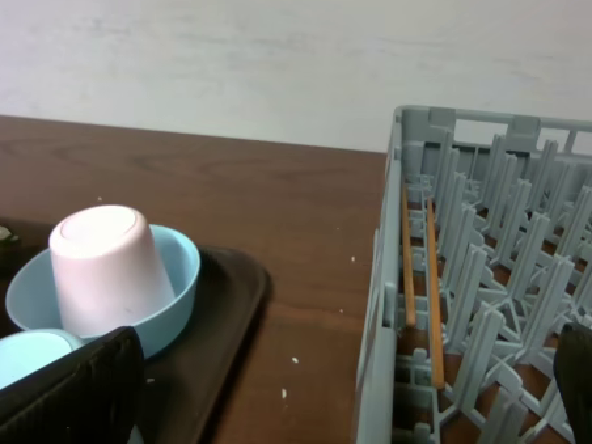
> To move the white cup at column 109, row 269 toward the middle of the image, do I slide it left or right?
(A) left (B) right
(B)
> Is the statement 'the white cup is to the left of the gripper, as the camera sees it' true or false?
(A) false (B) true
(B)
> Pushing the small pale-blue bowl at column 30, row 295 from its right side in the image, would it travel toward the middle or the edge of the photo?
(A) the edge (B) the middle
(A)
